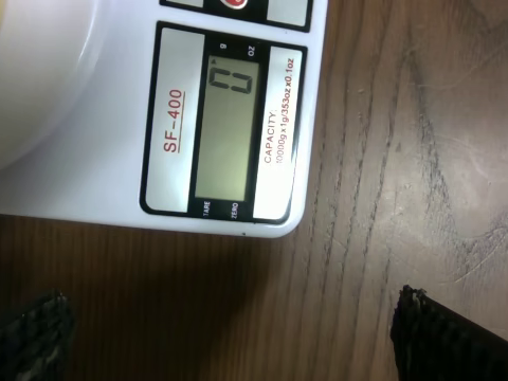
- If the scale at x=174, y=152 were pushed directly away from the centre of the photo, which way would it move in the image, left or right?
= left
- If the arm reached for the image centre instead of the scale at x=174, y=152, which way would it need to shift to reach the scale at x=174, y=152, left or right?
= left
